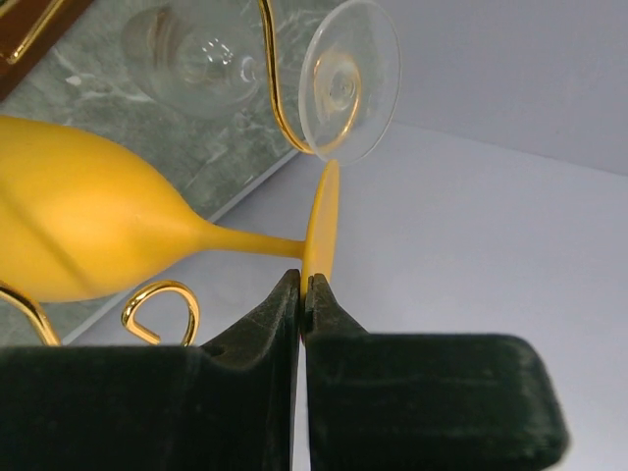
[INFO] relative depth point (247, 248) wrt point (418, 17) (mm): -334
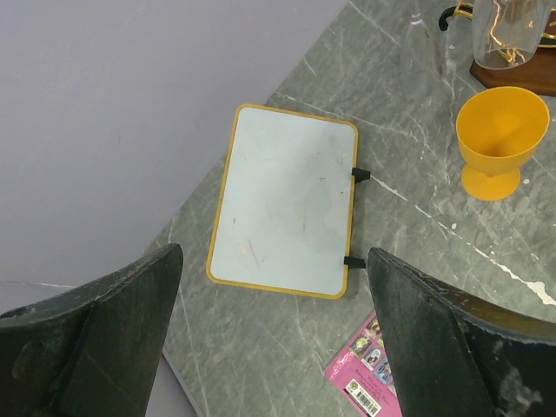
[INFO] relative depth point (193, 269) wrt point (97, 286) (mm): 595
